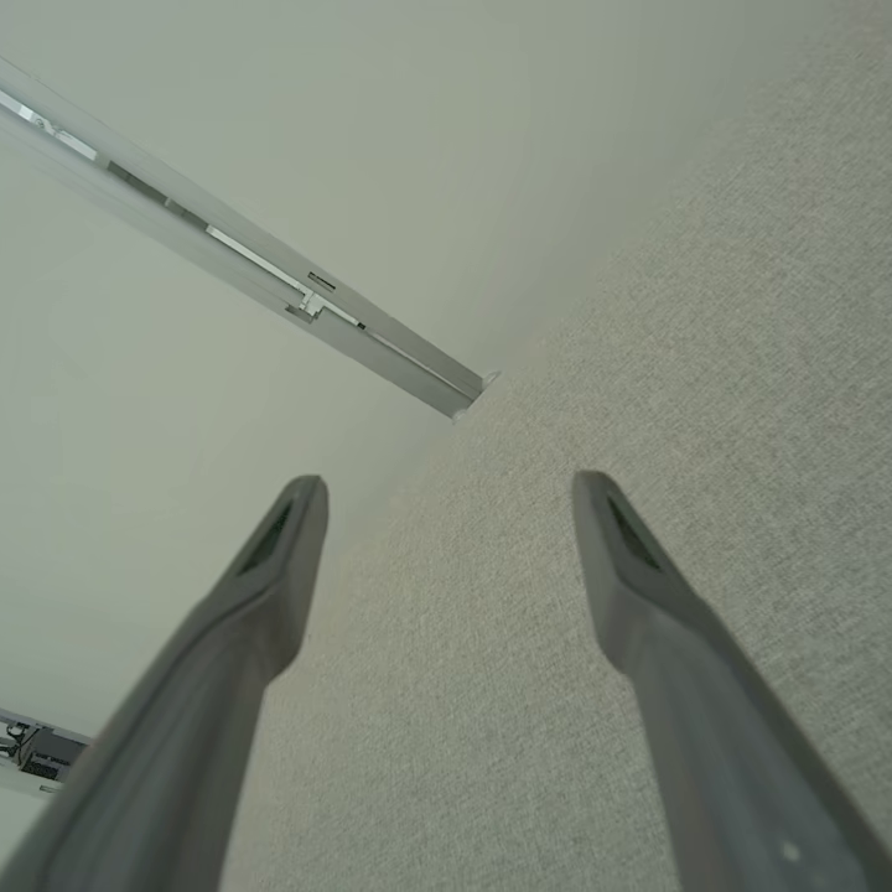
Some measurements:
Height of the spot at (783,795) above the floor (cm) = 11.1
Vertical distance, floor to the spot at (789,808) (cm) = 11.2
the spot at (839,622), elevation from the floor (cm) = 0.0
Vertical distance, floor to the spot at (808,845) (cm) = 11.2
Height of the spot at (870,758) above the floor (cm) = 0.0
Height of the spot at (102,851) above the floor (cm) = 16.1
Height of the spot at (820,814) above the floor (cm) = 11.0
